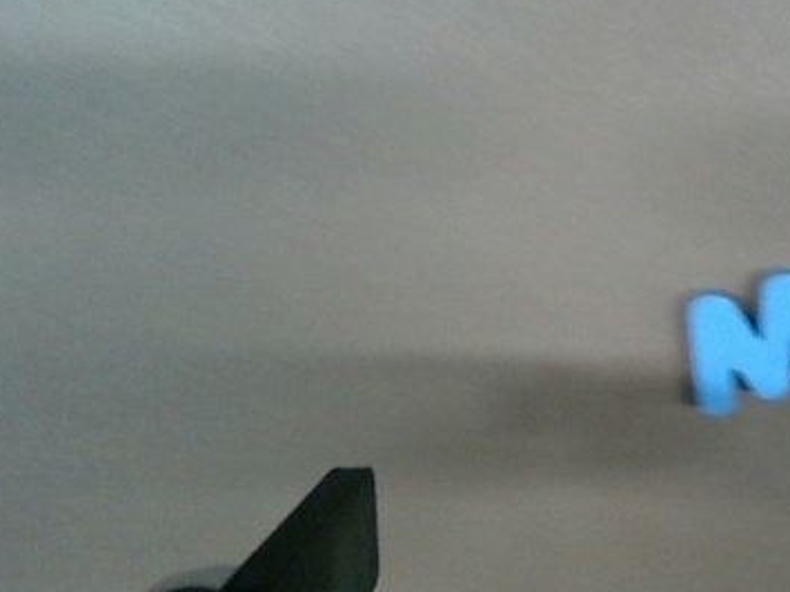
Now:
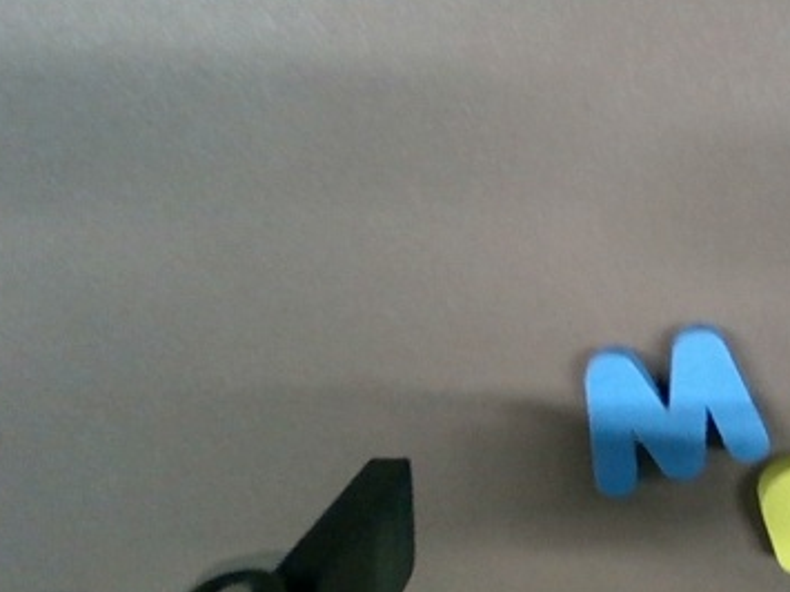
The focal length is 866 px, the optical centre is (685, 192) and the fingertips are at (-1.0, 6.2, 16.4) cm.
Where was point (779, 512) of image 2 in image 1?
out of view
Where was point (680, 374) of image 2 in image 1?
[769, 310]
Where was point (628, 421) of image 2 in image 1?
[726, 349]
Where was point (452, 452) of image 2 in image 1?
[540, 391]
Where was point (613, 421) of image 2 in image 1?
[713, 349]
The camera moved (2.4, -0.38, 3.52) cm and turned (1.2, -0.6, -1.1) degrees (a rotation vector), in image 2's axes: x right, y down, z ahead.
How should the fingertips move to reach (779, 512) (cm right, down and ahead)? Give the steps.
Same point in image 1: out of view, so can't triangulate
Estimated depth ≈ 18.9 cm
Right of the camera = (x - centre x) * depth / focal length = (779 - 685) * 18.9 / 866 = 2.1 cm
Down from the camera = (y - centre y) * depth / focal length = (512 - 192) * 18.9 / 866 = 7.0 cm
From the fingertips = (right, down, depth) - fingertips = (2.1, 7.0, 18.9) - (-1.0, 6.2, 16.4) = (3.1, 0.8, 2.5) cm
Between the fingers? no
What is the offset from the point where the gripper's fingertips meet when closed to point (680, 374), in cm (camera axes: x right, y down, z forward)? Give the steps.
Same point in image 1: (769, 310)
Lens distortion: small
Without the rotation = (769, 310) rotated by (-1.2, 0.6, 1.1) degrees = (776, 330)
Shift in x = 776 - 680 = 96 px
Pixels from centre = 776 - 685 = 91 px
Depth = (focal length * move right - pixels from centre * move ahead) / shift = (866 * 2.4 - 91 * 3.52) / 96 = (2078.4 - 320.32) / 96 = 1758.08 / 96 = 18.3 cm
Right of the camera = (x - centre x) * depth / focal length = (680 - 685) * 18.3 / 866 = -0.1 cm
Down from the camera = (y - centre y) * depth / focal length = (374 - 192) * 18.3 / 866 = 3.8 cm
From the fingertips = (right, down, depth) - fingertips = (-0.1, 3.8, 18.3) - (-1.0, 6.2, 16.4) = (0.9, -2.4, 1.9) cm
Between the fingers? no
